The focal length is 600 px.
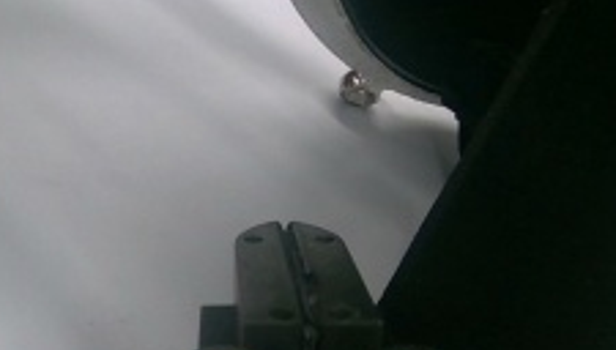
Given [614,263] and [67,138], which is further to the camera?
[67,138]

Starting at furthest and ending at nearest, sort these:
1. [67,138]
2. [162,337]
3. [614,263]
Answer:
[67,138] → [162,337] → [614,263]

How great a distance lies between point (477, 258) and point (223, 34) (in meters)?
0.13

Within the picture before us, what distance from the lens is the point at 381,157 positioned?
0.17 m

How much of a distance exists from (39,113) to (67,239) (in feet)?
0.14

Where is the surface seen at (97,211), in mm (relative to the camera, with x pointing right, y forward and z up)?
(-53, 144, -9)

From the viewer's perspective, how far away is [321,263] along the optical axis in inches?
3.60

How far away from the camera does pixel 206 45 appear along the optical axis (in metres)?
0.19

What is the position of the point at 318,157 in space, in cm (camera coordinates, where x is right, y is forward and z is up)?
(0.2, 16.9, 0.5)

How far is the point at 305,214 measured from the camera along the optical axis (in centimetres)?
15.5

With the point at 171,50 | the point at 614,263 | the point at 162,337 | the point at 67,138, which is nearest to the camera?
the point at 614,263

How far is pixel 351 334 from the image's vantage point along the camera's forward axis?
0.07 meters

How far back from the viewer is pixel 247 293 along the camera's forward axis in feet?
0.27

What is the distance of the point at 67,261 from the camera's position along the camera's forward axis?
13.4cm

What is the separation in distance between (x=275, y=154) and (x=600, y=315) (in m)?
0.10

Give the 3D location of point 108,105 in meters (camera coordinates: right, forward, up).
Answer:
(-0.057, 0.167, 0.020)

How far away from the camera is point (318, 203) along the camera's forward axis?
158mm

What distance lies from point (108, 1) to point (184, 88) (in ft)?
0.16

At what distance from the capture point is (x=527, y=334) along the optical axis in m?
0.08

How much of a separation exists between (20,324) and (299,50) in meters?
0.12

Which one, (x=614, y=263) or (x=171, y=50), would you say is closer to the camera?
(x=614, y=263)

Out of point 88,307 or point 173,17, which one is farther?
point 173,17
